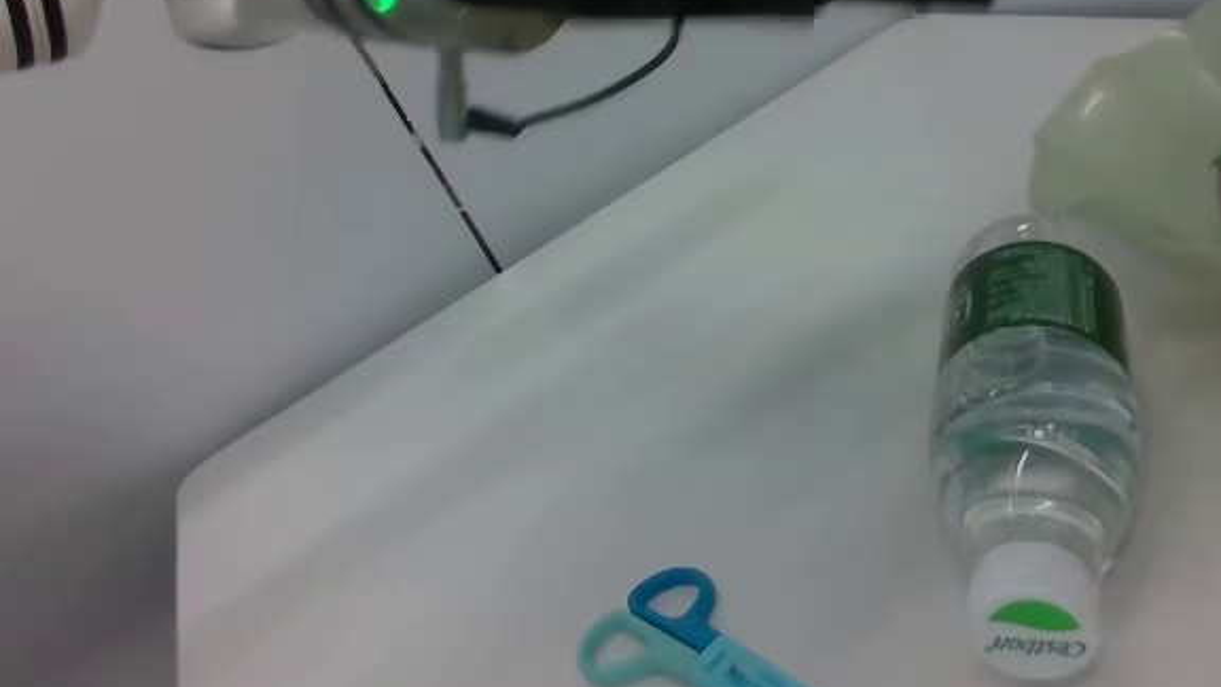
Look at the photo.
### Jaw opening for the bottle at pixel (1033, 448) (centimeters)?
approximately 5.7 cm

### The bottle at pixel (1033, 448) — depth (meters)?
approximately 0.345 m

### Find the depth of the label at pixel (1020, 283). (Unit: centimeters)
approximately 40.5 cm

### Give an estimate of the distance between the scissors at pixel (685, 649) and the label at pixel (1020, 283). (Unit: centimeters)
approximately 15.8 cm

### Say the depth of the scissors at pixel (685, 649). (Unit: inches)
approximately 16.2 in

